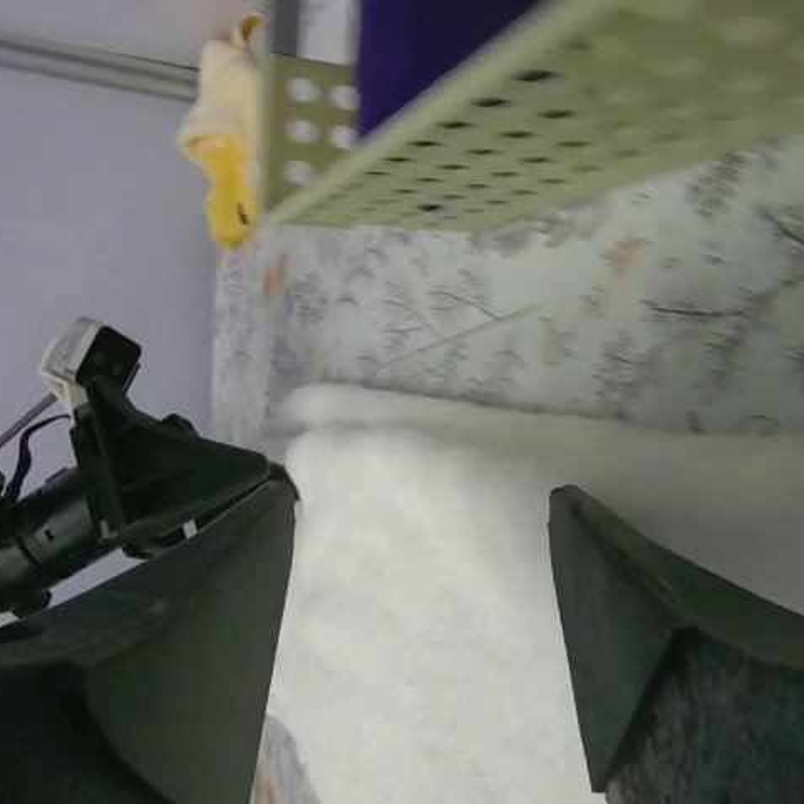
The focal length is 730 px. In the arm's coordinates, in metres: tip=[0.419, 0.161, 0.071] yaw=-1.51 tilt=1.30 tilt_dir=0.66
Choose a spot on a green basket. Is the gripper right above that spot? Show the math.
Green basket: at (622, 87)
Going straight down, the gripper lands at: (682, 485)
Gap right in the picture ≈ 0.034 m (measured parallel to the ground, though from here the point appears left of the landing spot)
Gap up in the picture ≈ 0.076 m
Picture right, in the arm's axes = (cos(yaw), sin(yaw)) = (cos(-1.51), sin(-1.51)) = (0.061, -0.998)
Picture up, in the arm's axes = (-sin(yaw), cos(yaw)) = (0.998, 0.061)
Move = gap right × picture right + gap up × picture up = 0.034 × (0.061, -0.998) + 0.076 × (0.998, 0.061) = (0.078, -0.029) m
New position = tip + move = (0.419, 0.161) + (0.078, -0.029) = (0.497, 0.132) m
Distance to move = √(0.078² + (-0.029)²) = 0.083 m
Lined up (within 0.02 m)? 0.083 ≥ 0.02, so no
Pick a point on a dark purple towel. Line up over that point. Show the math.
Dark purple towel: at (419, 34)
Going straight down, the gripper lands at: (682, 485)
Gap right in the picture ≈ -0.055 m
Gap up in the picture ≈ 0.133 m
Picture right, in the arm's axes = (cos(yaw), sin(yaw)) = (cos(-1.51), sin(-1.51)) = (0.061, -0.998)
Picture up, in the arm's axes = (-sin(yaw), cos(yaw)) = (0.998, 0.061)
Move = gap right × picture right + gap up × picture up = -0.055 × (0.061, -0.998) + 0.133 × (0.998, 0.061) = (0.129, 0.063) m
New position = tip + move = (0.419, 0.161) + (0.129, 0.063) = (0.548, 0.224) m
Distance to move = √(0.129² + 0.063²) = 0.144 m
Lined up to begin with (within 0.02 m)? 0.144 ≥ 0.02, so no
